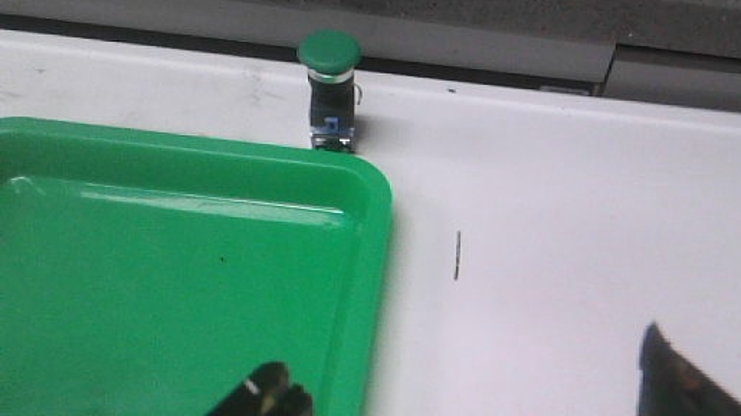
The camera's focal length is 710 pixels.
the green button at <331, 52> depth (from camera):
437 millimetres.
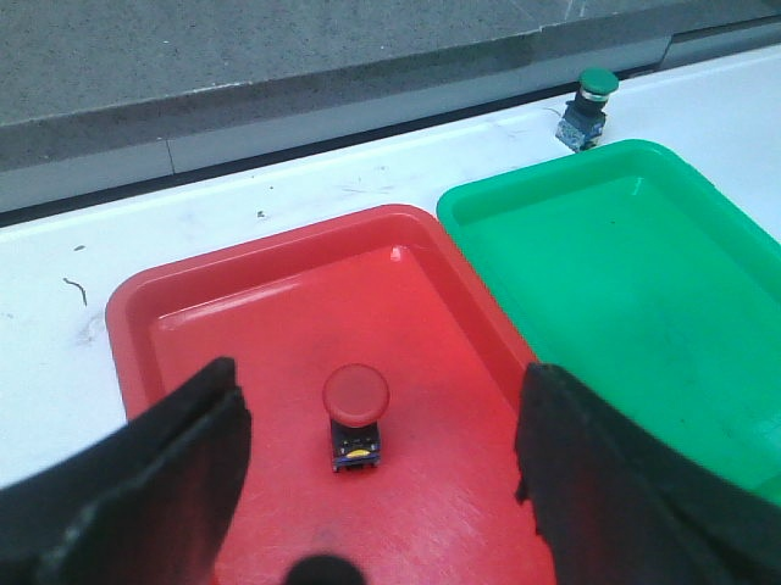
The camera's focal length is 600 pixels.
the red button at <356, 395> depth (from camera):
339 millimetres.
